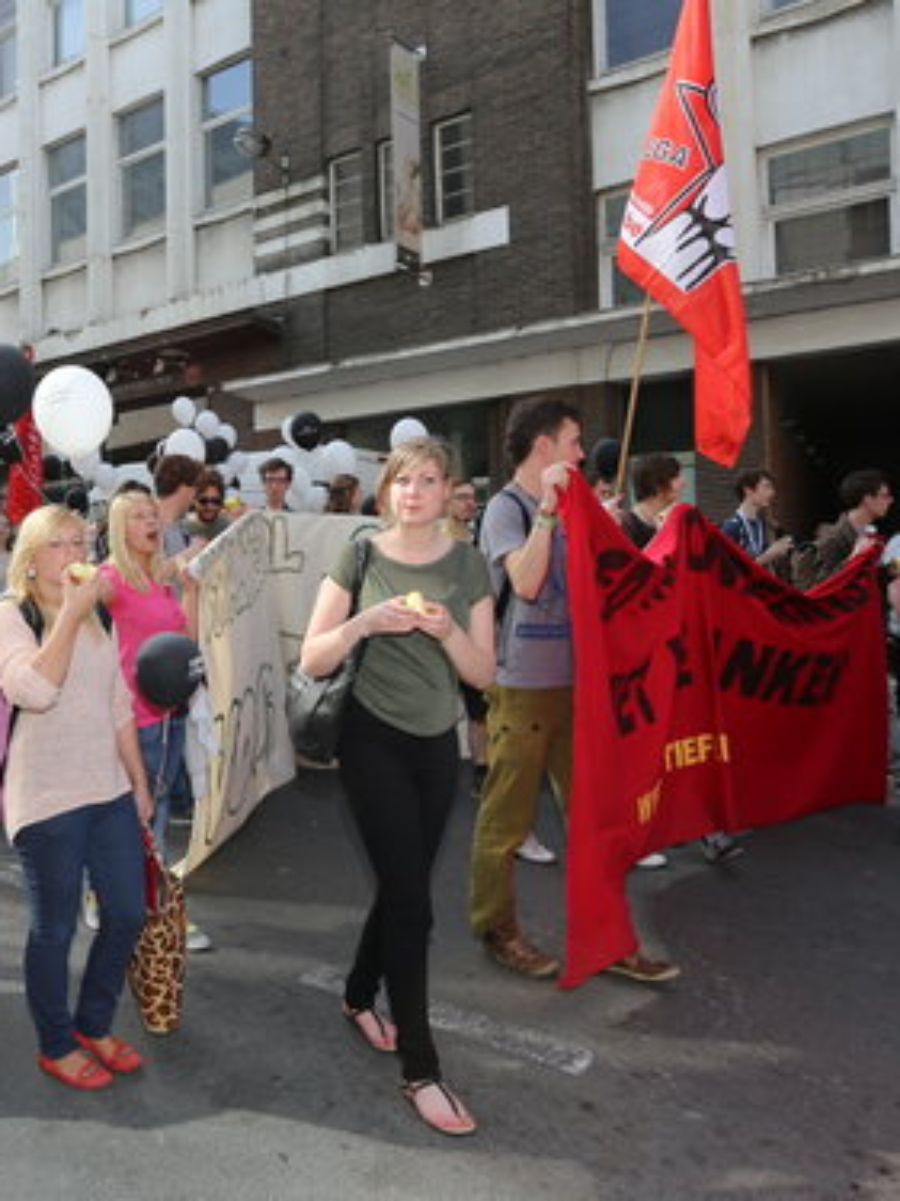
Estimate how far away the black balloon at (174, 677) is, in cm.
280.5
